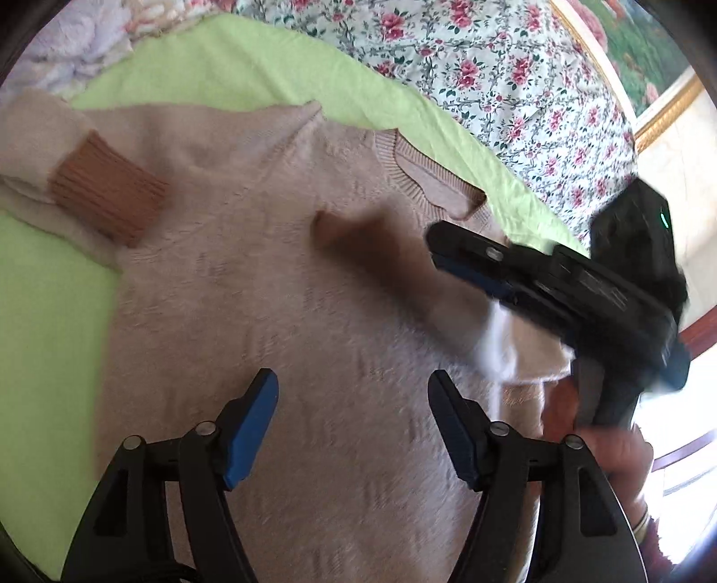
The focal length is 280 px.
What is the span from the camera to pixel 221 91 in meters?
0.19

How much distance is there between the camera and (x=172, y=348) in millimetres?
118

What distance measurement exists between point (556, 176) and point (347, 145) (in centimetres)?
52.1

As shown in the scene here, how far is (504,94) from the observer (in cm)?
31.6

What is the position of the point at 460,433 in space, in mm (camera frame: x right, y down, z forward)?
(33, 41, 74)

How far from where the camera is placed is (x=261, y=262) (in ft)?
0.52

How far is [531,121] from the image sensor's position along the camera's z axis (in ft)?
1.16

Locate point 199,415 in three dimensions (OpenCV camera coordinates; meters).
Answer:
(-0.075, 0.056, 0.111)

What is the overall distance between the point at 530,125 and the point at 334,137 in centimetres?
40.7

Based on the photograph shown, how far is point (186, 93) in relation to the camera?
0.17 meters

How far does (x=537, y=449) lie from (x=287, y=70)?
388 millimetres

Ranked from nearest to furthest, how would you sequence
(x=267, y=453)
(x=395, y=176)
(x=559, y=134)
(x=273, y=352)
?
(x=267, y=453) < (x=273, y=352) < (x=395, y=176) < (x=559, y=134)

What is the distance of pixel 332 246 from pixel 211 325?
0.10 m

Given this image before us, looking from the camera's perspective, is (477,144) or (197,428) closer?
(197,428)

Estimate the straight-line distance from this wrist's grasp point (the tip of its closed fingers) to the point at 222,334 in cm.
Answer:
7.1

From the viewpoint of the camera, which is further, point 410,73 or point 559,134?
point 559,134

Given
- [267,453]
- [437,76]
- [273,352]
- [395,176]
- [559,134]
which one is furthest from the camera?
[559,134]

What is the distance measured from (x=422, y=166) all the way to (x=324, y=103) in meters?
0.14

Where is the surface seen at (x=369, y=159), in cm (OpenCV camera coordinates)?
(1.6, -14.2, 25.2)

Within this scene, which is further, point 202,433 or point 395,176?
point 395,176

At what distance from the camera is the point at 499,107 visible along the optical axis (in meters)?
0.34

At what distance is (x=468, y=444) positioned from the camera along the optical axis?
6.7 centimetres

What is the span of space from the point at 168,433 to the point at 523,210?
0.59 metres

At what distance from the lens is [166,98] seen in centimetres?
16.1

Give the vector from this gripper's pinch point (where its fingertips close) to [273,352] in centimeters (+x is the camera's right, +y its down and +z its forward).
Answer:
(-4.3, -0.7, 1.2)

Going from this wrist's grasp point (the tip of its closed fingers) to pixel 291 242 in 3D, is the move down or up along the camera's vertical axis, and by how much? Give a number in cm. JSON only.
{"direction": "up", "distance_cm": 7.3}

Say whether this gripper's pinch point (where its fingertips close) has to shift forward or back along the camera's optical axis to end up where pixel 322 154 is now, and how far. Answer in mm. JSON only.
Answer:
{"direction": "forward", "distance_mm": 87}
